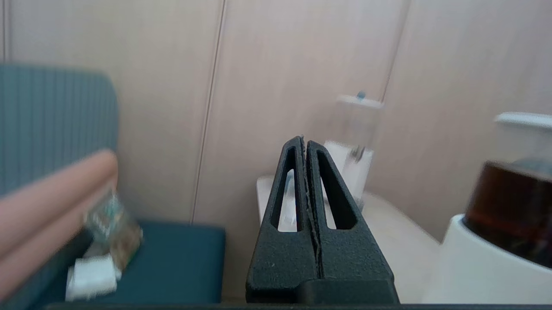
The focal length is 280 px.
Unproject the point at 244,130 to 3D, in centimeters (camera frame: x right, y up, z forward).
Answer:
(-15.2, 13.8, 135.0)

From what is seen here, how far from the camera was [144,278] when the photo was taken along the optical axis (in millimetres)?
972

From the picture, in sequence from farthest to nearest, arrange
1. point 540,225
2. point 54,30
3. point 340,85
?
point 340,85 → point 54,30 → point 540,225

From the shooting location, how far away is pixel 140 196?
4.404 feet

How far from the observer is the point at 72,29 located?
1066 millimetres

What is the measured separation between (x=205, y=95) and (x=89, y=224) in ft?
2.230

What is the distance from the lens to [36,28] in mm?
1032

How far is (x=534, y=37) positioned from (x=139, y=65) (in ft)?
6.193

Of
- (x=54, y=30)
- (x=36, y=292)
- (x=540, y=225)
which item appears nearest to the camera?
(x=540, y=225)

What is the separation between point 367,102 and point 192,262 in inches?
37.31

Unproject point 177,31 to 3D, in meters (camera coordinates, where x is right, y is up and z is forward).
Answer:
(-0.410, 0.533, 1.163)

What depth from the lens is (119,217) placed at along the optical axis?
100.6 cm

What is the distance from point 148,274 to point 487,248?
100.6 centimetres

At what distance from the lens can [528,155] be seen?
0.425 m

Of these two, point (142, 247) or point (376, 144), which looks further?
point (376, 144)

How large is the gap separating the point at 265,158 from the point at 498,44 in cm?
128.5

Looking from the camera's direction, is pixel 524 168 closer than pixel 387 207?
Yes

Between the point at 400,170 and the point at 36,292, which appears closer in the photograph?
the point at 36,292

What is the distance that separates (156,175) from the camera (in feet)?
4.360

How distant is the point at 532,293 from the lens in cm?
40.4

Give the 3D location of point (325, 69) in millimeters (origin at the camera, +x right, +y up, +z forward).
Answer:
(231, 423, 1318)

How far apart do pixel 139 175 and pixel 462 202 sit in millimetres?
1725

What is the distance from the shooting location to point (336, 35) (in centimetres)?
127.6
